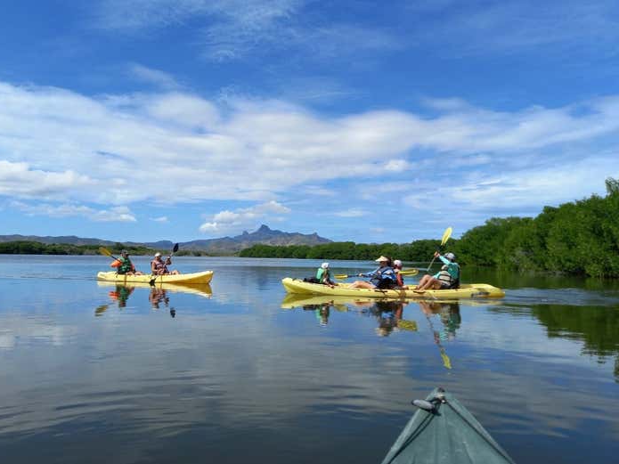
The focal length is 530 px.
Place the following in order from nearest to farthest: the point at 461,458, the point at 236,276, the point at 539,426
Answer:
the point at 461,458, the point at 539,426, the point at 236,276

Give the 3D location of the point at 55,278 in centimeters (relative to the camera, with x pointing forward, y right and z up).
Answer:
(3958, -1905, -349)

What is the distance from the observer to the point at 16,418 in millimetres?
7326

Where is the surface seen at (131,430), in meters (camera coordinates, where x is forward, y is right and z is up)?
(6.88, -2.33, -2.59)

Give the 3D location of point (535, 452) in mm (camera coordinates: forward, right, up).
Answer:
(6293, 2707, -2644)

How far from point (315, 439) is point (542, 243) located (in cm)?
7384

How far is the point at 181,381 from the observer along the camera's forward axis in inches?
367

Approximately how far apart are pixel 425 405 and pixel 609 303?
24685 mm

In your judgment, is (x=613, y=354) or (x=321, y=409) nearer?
(x=321, y=409)

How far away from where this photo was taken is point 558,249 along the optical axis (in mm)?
62518

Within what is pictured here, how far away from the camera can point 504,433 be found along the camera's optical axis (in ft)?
22.7

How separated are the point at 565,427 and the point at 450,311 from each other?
14082mm

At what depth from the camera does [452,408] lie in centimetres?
436

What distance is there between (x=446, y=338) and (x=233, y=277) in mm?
33810

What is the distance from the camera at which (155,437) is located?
6657mm

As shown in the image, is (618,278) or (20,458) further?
(618,278)

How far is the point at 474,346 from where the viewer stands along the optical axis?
13.1 meters

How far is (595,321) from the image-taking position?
59.5 ft

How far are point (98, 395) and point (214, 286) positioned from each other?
26.0 meters

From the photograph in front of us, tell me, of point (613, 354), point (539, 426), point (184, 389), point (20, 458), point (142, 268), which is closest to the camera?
point (20, 458)

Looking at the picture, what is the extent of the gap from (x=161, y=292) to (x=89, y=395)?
67.5 ft

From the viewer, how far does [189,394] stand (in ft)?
28.0

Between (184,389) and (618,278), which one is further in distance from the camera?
(618,278)
